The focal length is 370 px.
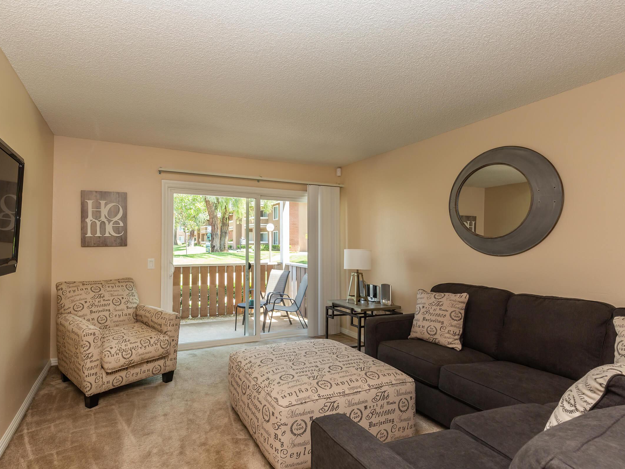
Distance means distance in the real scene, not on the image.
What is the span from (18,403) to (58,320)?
866 millimetres

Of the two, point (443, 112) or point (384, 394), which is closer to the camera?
point (384, 394)

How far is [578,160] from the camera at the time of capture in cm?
277

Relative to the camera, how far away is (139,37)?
6.80 feet

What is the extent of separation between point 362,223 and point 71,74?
3.67 meters

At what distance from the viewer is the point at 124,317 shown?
377cm

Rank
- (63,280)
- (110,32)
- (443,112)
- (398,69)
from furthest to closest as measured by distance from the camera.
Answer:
1. (63,280)
2. (443,112)
3. (398,69)
4. (110,32)

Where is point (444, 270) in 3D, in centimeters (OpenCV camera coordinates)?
(136, 38, 384)

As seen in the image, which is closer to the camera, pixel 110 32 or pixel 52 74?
pixel 110 32

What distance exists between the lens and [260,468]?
2.14m

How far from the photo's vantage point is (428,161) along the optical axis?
4.07 meters

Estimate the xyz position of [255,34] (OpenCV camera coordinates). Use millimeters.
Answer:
(-316, -1115, 2059)

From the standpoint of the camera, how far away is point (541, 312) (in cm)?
264

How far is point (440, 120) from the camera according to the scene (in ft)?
11.5

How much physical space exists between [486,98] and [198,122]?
8.36ft

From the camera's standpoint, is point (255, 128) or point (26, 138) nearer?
point (26, 138)

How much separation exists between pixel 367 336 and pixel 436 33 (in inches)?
95.5

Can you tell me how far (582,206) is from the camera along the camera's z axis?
275cm

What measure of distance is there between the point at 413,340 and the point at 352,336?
208cm

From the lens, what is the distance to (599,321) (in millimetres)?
2331

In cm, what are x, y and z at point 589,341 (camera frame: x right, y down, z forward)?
(171, 66, 232)

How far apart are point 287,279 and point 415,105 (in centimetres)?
306

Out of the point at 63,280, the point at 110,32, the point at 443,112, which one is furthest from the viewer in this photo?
the point at 63,280
